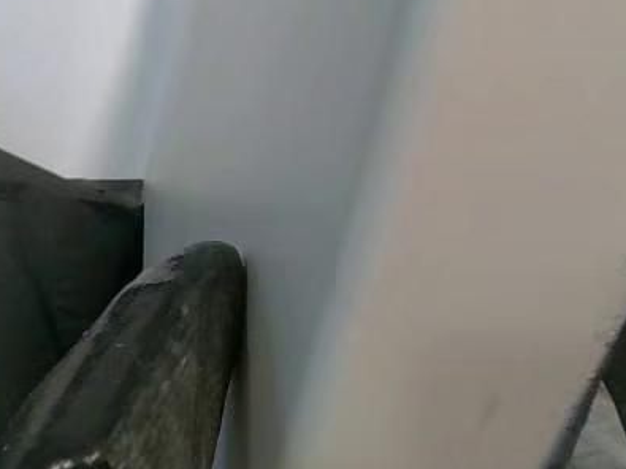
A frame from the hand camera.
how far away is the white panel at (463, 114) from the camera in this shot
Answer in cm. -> About 6.1 cm.
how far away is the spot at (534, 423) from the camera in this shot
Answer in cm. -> About 7.5 cm.
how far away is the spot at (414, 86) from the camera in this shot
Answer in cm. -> About 6.0 cm.
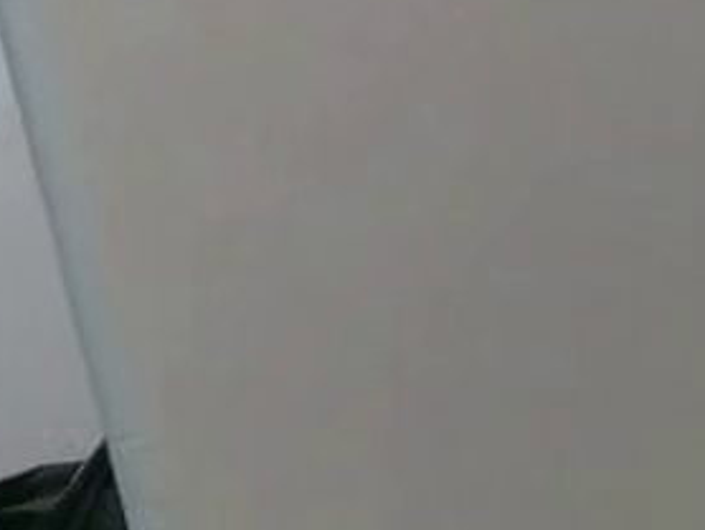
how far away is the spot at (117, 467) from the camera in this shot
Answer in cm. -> About 5.8 cm.
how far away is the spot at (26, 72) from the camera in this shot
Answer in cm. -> About 5.4 cm.
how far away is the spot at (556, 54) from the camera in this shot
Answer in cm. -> About 5.0 cm.
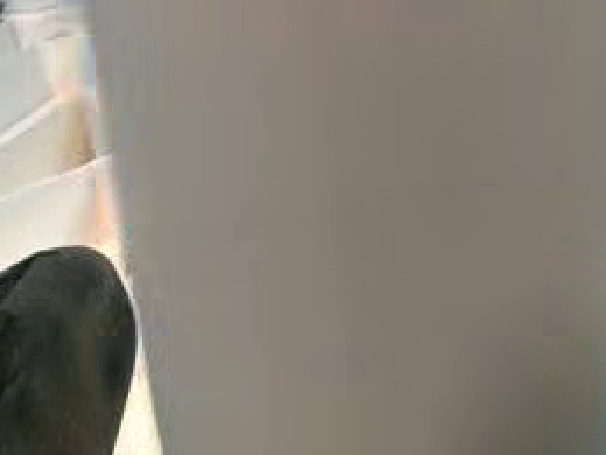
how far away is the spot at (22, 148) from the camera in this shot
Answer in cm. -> About 53.1 cm.
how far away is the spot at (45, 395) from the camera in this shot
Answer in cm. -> About 7.2 cm.
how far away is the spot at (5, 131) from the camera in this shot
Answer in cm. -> About 55.1 cm.
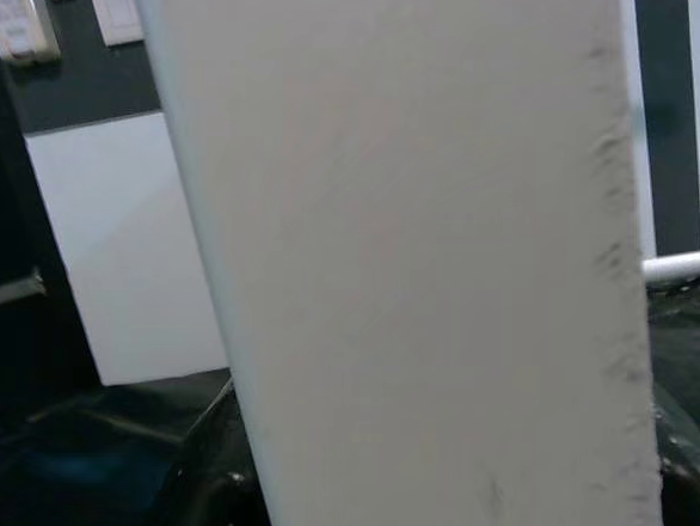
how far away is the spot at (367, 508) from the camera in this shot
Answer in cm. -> About 5.7 cm.
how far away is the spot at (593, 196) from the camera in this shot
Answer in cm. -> About 5.3 cm.
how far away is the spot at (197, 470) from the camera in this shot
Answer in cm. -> About 6.2 cm.
